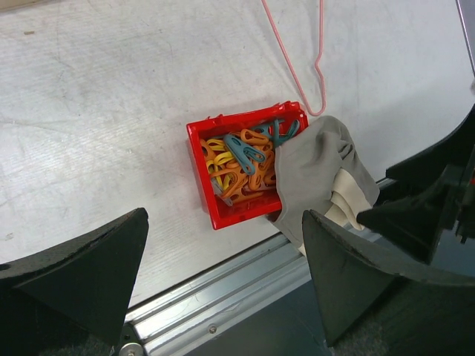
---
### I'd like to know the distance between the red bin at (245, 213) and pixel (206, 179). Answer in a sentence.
It's about 5.9 cm.

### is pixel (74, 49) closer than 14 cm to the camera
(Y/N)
N

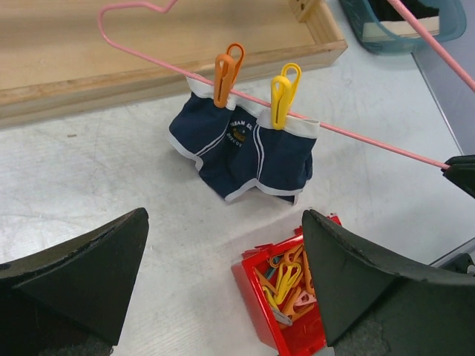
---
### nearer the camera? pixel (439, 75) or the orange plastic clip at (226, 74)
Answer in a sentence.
That would be the orange plastic clip at (226, 74).

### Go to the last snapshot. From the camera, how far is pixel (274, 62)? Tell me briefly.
Depth: 44.9 cm.

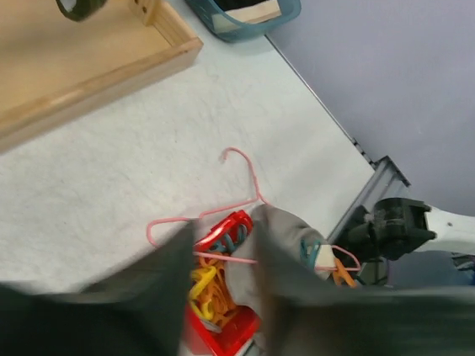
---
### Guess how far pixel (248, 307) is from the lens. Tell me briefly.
Estimated at 40.5 cm.

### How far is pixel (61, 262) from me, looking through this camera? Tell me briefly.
36.2 cm, roughly.

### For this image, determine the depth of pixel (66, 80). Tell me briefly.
Depth: 45.8 cm.

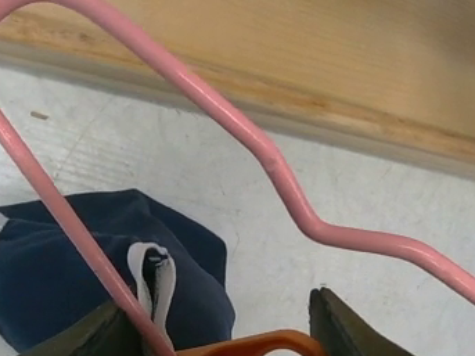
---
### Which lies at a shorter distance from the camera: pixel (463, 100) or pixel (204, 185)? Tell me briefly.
Going with pixel (204, 185).

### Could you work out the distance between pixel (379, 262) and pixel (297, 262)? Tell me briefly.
Around 7.3 cm.

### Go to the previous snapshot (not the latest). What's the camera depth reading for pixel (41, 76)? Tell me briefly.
Roughly 44.0 cm from the viewpoint.

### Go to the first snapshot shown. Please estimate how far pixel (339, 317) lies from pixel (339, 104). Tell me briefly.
Around 42.4 cm.

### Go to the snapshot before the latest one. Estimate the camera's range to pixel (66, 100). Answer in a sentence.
It's 39.5 cm away.

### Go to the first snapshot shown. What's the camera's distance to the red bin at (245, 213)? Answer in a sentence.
It's 32.9 cm away.

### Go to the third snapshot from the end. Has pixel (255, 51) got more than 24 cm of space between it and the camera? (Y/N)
Y

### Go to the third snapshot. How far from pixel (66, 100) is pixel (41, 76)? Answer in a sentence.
It comes to 8.2 cm.

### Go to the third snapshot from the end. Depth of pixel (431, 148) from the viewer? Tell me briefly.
Looks like 59.0 cm.

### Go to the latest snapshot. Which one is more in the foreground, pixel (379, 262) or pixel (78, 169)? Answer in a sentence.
It's pixel (78, 169).

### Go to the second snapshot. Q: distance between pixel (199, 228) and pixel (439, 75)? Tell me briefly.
Just about 67.7 cm.

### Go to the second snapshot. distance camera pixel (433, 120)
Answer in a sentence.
Pixel (433, 120) sits about 61.7 cm away.

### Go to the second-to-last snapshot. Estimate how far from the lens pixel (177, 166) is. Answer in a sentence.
The camera is 49.6 cm from pixel (177, 166).

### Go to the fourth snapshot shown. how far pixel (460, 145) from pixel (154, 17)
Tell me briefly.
Close to 23.9 cm.

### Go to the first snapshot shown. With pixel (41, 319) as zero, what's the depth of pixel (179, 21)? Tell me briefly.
31.2 cm more distance.

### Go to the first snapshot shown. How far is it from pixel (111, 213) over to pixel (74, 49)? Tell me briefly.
Just about 19.9 cm.

